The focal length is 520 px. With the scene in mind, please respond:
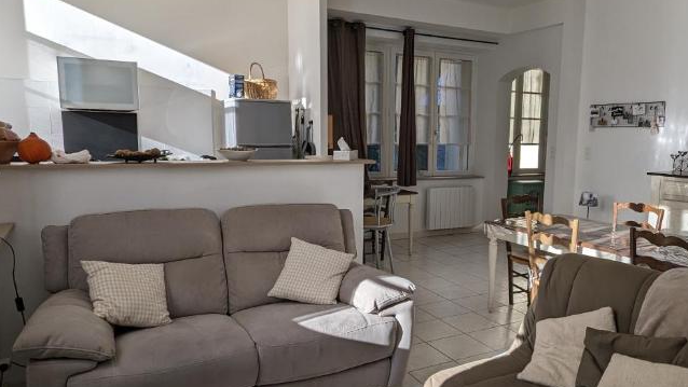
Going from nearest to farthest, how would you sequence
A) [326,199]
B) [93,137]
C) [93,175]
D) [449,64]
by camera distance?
[93,175]
[326,199]
[93,137]
[449,64]

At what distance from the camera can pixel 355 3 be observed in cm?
568

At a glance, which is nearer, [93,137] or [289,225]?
[289,225]

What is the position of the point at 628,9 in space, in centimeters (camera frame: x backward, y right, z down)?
(-503, 290, -188)

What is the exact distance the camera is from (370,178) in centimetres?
650

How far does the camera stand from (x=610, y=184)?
5.23 meters

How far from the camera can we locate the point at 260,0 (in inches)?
224

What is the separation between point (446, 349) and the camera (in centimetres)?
330

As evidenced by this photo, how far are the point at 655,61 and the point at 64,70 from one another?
5.35 meters

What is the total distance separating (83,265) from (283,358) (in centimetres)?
111

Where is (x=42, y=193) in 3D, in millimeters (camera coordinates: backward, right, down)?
(-3052, -1611, 6)

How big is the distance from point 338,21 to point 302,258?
377 cm

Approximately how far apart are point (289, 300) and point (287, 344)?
0.49 m

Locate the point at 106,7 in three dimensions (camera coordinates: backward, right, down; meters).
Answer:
(-5.14, -2.14, -1.70)

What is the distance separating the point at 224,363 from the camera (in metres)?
2.35

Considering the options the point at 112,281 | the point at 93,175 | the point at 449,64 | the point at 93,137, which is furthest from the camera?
the point at 449,64

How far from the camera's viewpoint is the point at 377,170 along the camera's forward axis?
6.85 metres

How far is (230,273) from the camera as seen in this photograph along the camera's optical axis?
2982mm

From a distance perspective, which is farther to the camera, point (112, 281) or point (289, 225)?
point (289, 225)

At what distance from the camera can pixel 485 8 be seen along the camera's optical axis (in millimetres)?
6395

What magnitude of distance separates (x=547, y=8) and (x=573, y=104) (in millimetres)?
1243

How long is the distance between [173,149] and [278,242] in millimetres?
2649
